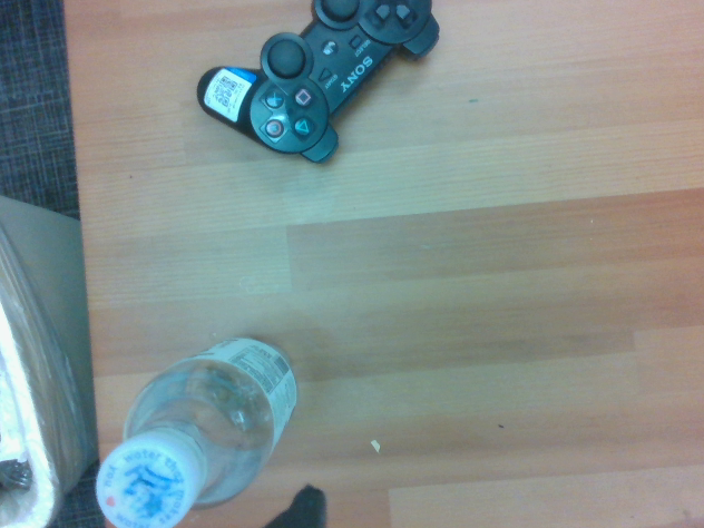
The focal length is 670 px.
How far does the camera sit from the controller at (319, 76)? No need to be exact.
16 in.
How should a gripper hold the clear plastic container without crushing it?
Grip its body gently.
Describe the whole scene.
A wooden tabletop is seen from above, with a black Sony game controller near the top and a clear plastic bottle with a white cap at the lower left. To the left of the table are a dark textured surface and a pale bin-like container with a clear plastic liner. A dark tip pokes in at the bottom edge, and a few tiny scraps lie on the wood.
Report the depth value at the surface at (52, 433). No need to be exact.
21 in.
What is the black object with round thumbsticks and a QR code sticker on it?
It is a Sony game controller.
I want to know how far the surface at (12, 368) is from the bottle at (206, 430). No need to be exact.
12 in.
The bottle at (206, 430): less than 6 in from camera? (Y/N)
N.
